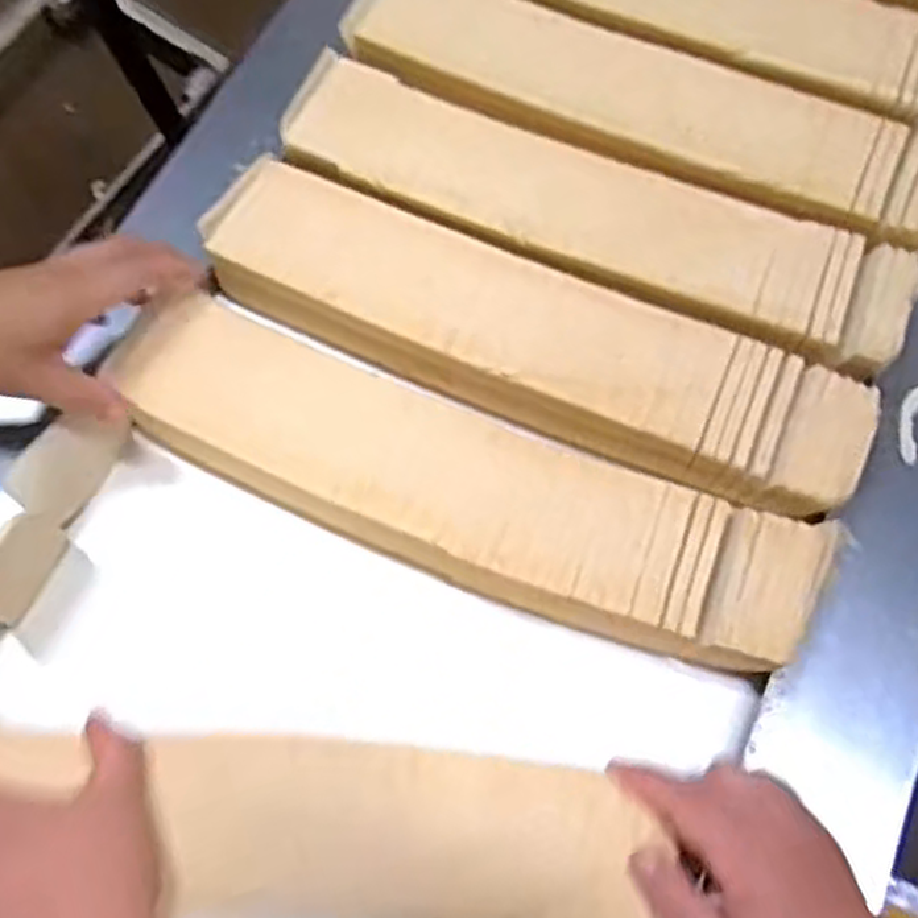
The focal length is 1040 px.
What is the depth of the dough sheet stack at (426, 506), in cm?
55.6
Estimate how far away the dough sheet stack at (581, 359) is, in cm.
58.5
